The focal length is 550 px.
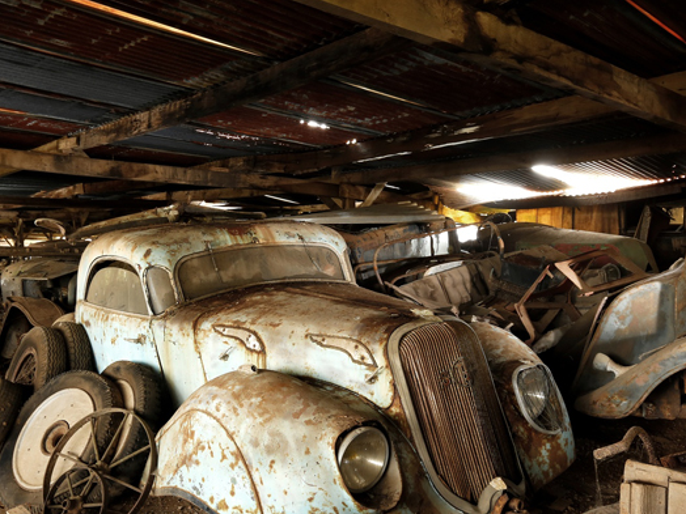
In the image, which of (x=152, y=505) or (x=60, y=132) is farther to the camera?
(x=60, y=132)

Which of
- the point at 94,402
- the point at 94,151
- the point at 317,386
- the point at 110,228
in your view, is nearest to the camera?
the point at 317,386

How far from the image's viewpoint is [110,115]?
5220 millimetres

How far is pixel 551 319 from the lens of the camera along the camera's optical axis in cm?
595

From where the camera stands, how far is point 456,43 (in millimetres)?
3000

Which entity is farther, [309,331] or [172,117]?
[172,117]

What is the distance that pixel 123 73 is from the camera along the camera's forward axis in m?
4.11

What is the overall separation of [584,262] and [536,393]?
3.55 meters

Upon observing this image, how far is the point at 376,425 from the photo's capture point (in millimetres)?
2639

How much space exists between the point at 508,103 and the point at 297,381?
12.0 ft

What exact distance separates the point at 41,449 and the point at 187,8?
10.0 ft

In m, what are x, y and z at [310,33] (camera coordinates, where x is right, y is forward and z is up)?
(-0.21, 3.59, 1.42)

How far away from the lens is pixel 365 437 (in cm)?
262

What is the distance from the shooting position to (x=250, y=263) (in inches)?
169

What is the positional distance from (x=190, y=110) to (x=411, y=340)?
2879mm

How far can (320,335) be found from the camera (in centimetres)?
316

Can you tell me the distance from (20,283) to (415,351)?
22.9 feet

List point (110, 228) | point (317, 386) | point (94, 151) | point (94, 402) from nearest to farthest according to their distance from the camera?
point (317, 386), point (94, 402), point (110, 228), point (94, 151)

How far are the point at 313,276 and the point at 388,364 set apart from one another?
170 centimetres

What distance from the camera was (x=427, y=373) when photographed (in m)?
2.91

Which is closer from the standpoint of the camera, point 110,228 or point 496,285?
point 110,228

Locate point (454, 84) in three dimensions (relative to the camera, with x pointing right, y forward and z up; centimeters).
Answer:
(93, 473, 143)

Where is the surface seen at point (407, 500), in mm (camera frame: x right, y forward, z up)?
(309, 2617, -1168)
